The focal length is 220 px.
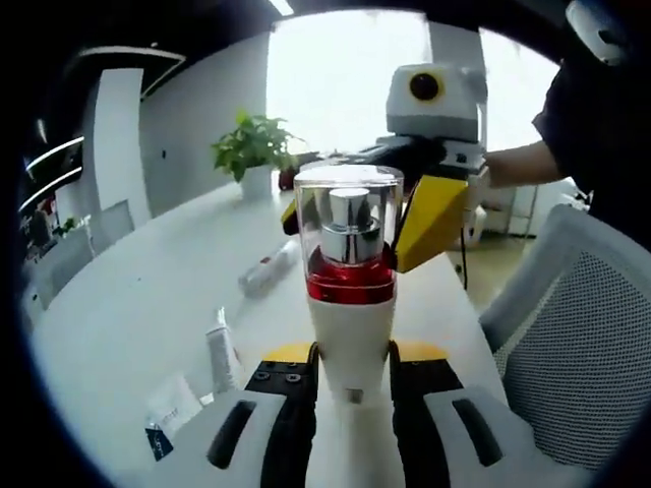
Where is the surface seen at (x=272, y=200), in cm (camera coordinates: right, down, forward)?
(-27.2, -17.7, 72.7)

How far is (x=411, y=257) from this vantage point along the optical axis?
0.221 ft

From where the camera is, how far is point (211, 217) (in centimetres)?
61.2

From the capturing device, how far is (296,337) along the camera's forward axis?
8.16 inches

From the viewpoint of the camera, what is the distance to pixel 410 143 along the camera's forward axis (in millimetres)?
142

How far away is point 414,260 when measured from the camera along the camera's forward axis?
2.74 inches

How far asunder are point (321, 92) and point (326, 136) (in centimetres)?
47.4

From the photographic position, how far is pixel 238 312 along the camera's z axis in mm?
236

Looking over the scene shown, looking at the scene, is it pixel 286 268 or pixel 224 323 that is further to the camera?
pixel 286 268

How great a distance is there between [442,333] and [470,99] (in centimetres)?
21.8

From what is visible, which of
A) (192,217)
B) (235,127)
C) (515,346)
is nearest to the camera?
(515,346)

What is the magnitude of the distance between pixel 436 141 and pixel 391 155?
38 mm

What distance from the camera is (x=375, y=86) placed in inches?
62.96

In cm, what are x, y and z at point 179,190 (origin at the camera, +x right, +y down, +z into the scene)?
(-213.6, -75.4, 204.0)

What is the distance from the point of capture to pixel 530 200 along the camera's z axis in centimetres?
174.3

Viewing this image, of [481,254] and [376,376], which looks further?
[481,254]

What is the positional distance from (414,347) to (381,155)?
0.394 feet
